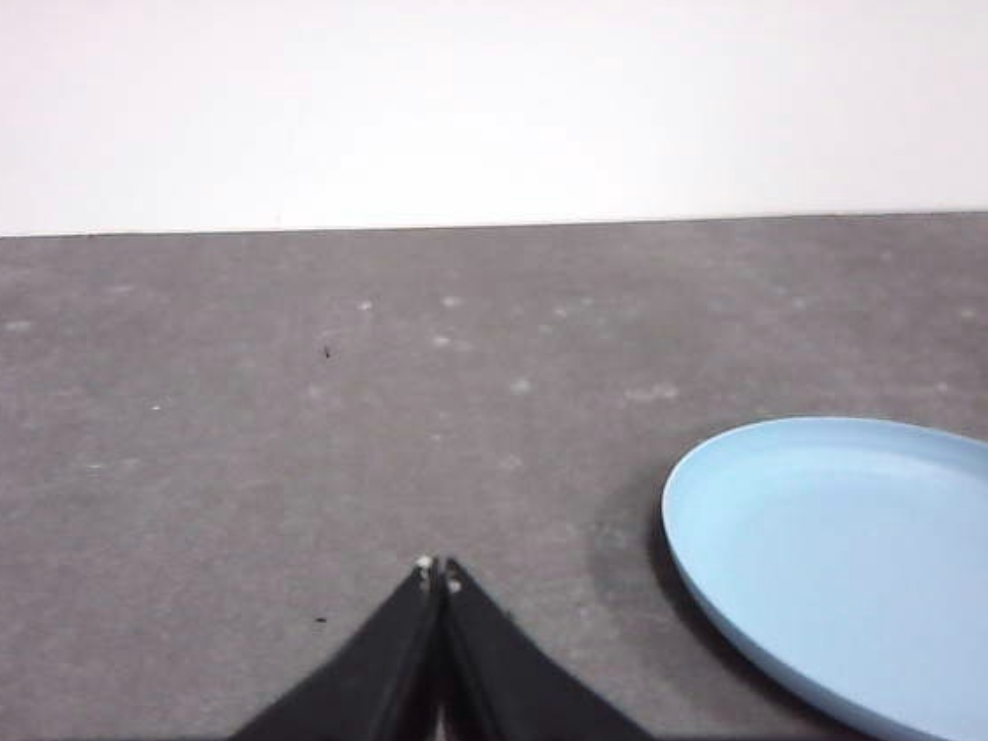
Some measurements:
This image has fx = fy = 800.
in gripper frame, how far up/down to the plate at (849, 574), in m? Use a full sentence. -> In the gripper's frame, the vertical correction needed to align with the plate at (849, 574) is 0.10 meters down.
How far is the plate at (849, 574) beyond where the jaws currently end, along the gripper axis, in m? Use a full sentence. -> Ignoring sideways offset, the plate at (849, 574) is ahead of the fingertips along the gripper's axis by 0.17 meters.
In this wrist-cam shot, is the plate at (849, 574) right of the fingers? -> yes
